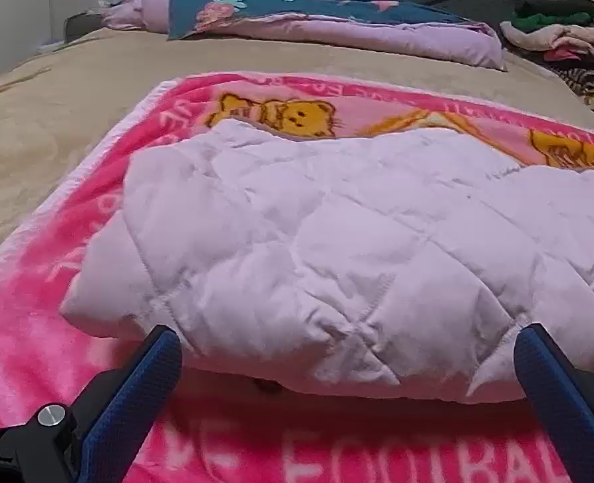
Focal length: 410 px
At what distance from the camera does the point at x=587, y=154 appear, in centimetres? The camera is 63.5 centimetres from the point at x=587, y=154.
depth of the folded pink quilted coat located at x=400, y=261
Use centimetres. Maybe 22.1 centimetres.
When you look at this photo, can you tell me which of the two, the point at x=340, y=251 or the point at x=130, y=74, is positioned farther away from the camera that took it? That's the point at x=130, y=74.
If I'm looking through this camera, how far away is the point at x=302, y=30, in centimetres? Maybe 121.5 centimetres.
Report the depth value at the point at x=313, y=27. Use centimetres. The camera is 121.2 centimetres from the point at x=313, y=27.
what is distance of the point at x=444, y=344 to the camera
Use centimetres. 20.0 centimetres.
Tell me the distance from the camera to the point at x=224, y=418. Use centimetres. 24.9 centimetres, roughly.
